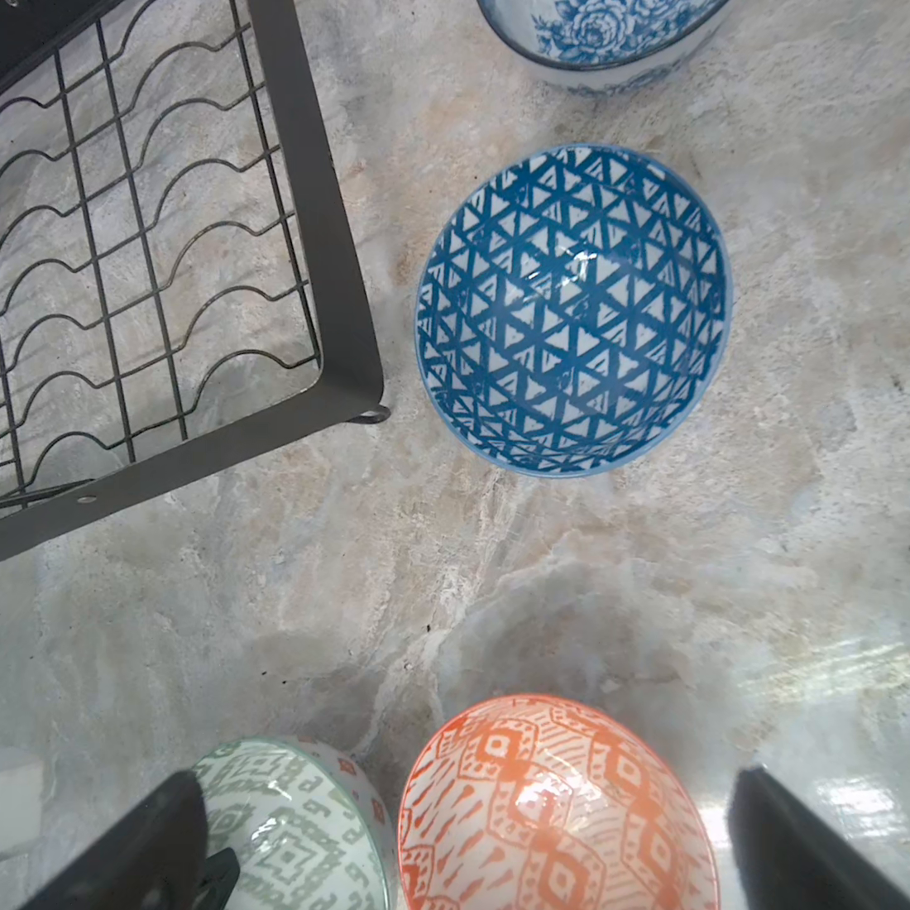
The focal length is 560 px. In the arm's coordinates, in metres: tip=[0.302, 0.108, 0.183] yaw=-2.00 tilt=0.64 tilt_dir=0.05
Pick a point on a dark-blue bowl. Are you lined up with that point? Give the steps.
Dark-blue bowl: at (573, 293)
Going straight down, the gripper lands at: (584, 636)
Offset right in the image ~ 0.001 m
Offset up in the image ~ 0.145 m
Image right, in the arm's axes = (cos(yaw), sin(yaw)) = (cos(-2.00), sin(-2.00)) = (-0.416, -0.909)
Image up, in the arm's axes = (-sin(yaw), cos(yaw)) = (0.909, -0.416)
Move = offset right * image right + offset up * image up = 0.001 * (-0.416, -0.909) + 0.145 * (0.909, -0.416) = (0.131, -0.061) m
New position = tip + move = (0.302, 0.108) + (0.131, -0.061) = (0.433, 0.047) m
Length of the move = sqrt(0.131**2 + (-0.061)**2) = 0.145 m
Lined up (within 0.02 m)? 0.145 >= 0.02, so no
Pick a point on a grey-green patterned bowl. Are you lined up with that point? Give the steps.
Grey-green patterned bowl: at (298, 813)
Going straight down, the gripper lands at: (584, 636)
Offset right in the image ~ -0.125 m
Offset up in the image ~ -0.074 m
Image right, in the arm's axes = (cos(yaw), sin(yaw)) = (cos(-2.00), sin(-2.00)) = (-0.416, -0.909)
Image up, in the arm's axes = (-sin(yaw), cos(yaw)) = (0.909, -0.416)
Move = offset right * image right + offset up * image up = -0.125 * (-0.416, -0.909) + (-0.074) * (0.909, -0.416) = (-0.015, 0.144) m
New position = tip + move = (0.302, 0.108) + (-0.015, 0.144) = (0.287, 0.252) m
Length of the move = sqrt((-0.015)**2 + 0.144**2) = 0.145 m
Lined up (within 0.02 m)? 0.145 >= 0.02, so no
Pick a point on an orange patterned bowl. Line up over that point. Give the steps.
Orange patterned bowl: at (557, 859)
Going straight down, the gripper lands at: (584, 636)
Offset right in the image ~ -0.013 m
Offset up in the image ~ -0.091 m
Image right, in the arm's axes = (cos(yaw), sin(yaw)) = (cos(-2.00), sin(-2.00)) = (-0.416, -0.909)
Image up, in the arm's axes = (-sin(yaw), cos(yaw)) = (0.909, -0.416)
Move = offset right * image right + offset up * image up = -0.013 * (-0.416, -0.909) + (-0.091) * (0.909, -0.416) = (-0.077, 0.050) m
New position = tip + move = (0.302, 0.108) + (-0.077, 0.050) = (0.225, 0.158) m
Length of the move = sqrt((-0.077)**2 + 0.050**2) = 0.092 m
Already lined up (within 0.02 m)? 0.092 >= 0.02, so no
